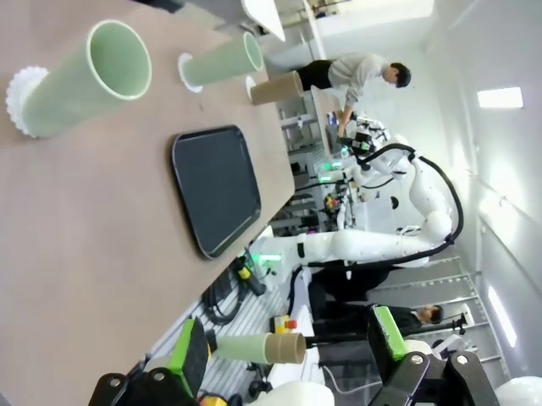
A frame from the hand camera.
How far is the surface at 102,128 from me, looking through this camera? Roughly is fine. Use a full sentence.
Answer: Looking through the camera, the surface at 102,128 is about 0.40 m away.
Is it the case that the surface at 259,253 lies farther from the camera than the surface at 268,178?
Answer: yep
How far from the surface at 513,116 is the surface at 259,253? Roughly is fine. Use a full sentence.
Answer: The direct distance between the surface at 259,253 and the surface at 513,116 works out to 2.89 m.
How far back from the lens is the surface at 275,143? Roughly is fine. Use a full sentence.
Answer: Relative to the camera, the surface at 275,143 sits at a depth of 1.11 m.
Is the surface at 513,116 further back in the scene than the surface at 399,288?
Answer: nope
